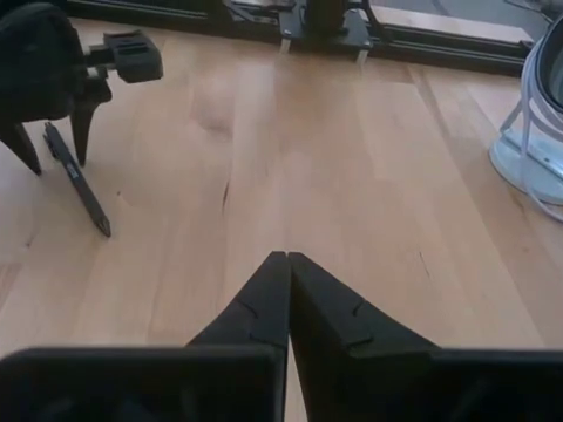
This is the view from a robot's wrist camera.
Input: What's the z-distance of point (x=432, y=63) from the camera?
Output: About 549 millimetres.
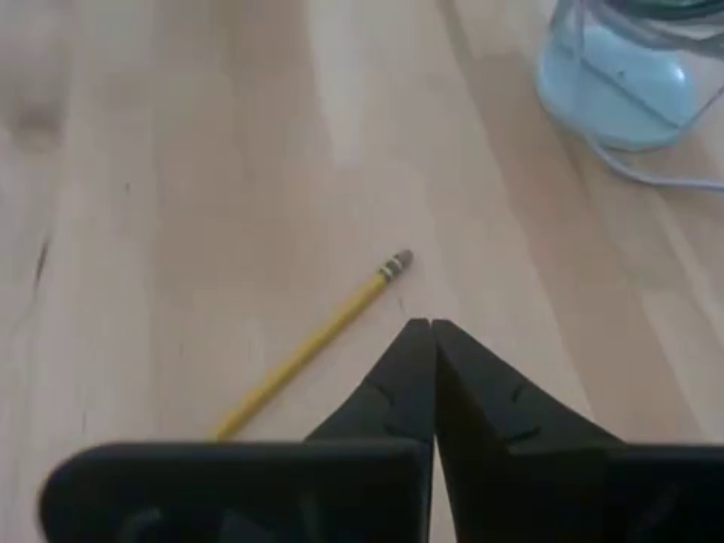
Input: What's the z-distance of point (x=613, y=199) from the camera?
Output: About 271 millimetres.
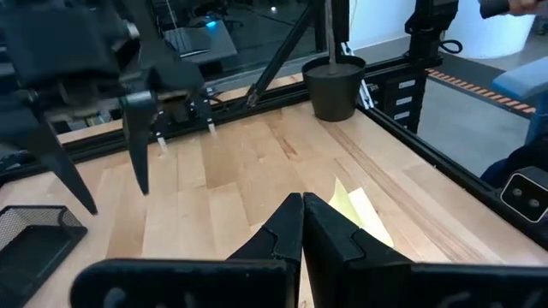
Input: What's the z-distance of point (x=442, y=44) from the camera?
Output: About 664 millimetres.
